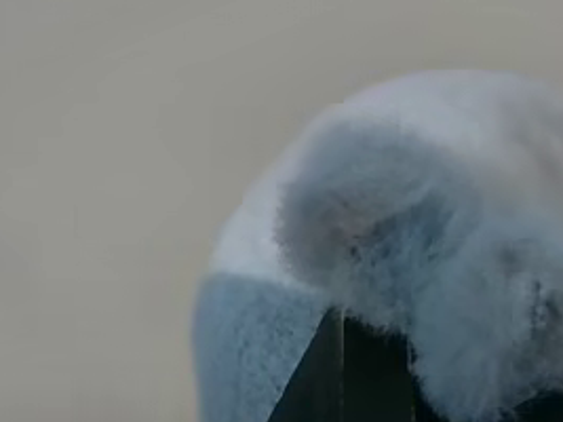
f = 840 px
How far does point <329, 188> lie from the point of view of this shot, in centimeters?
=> 7.4 cm.
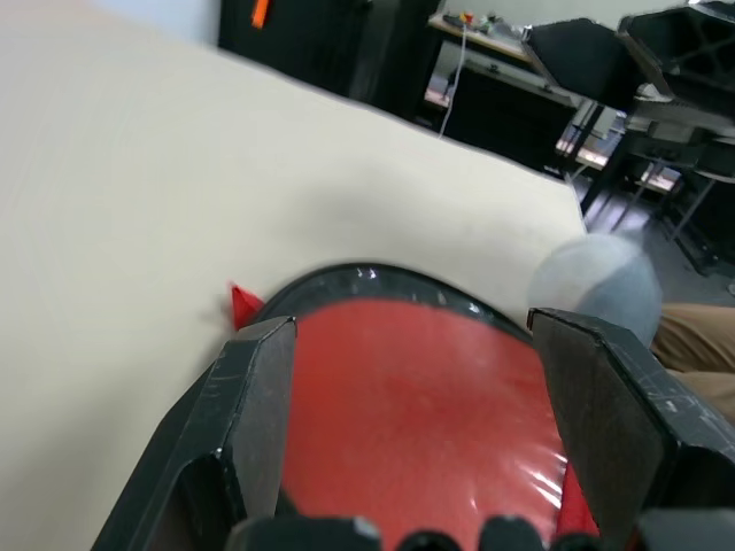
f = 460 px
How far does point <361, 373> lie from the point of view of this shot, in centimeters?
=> 21.7 cm.
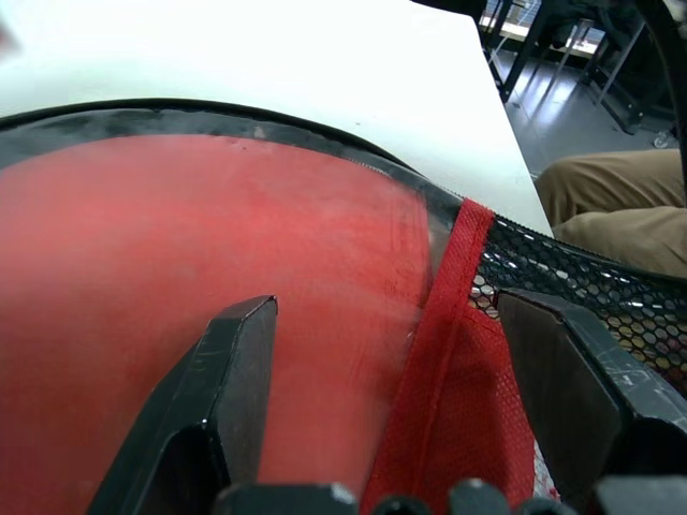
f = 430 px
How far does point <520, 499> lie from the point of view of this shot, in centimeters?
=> 9.0 cm.
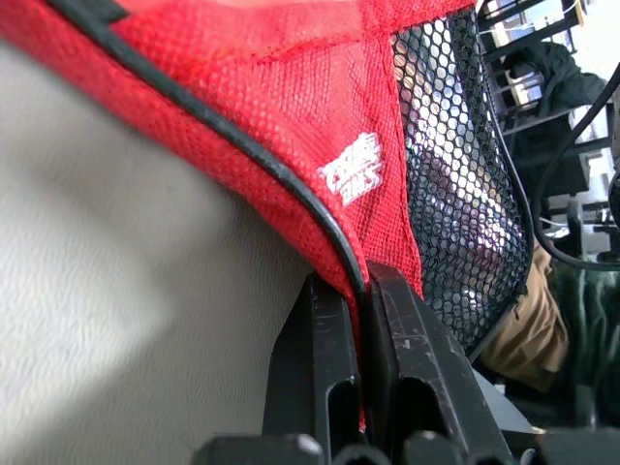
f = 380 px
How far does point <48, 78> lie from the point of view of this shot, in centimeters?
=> 7.0 cm.
